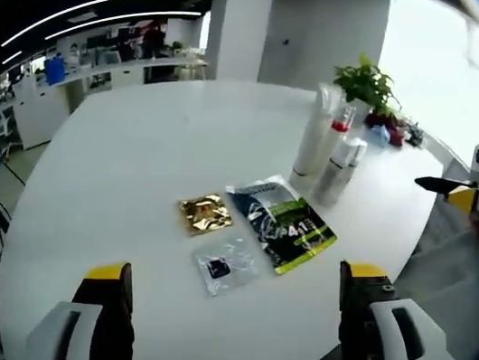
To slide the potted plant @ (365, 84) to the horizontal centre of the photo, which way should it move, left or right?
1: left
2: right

1

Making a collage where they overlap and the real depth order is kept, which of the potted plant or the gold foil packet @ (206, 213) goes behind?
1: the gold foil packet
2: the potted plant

2

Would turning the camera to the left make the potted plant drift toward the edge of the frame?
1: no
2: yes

2

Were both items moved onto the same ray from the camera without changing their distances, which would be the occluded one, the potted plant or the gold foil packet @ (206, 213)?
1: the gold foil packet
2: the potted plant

2

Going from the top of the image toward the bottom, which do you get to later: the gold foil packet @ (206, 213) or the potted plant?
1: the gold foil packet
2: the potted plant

1

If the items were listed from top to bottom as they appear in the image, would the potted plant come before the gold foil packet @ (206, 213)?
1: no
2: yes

2

